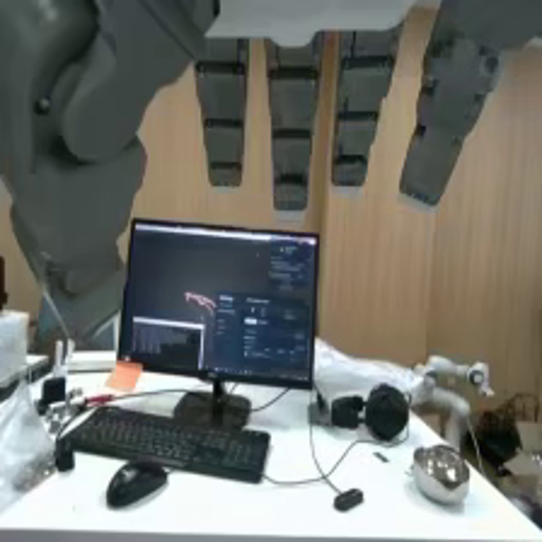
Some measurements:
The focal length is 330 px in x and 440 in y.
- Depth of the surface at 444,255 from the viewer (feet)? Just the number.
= 9.4
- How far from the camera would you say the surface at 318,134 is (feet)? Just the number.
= 8.7
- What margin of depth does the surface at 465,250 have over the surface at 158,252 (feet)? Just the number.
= 6.3
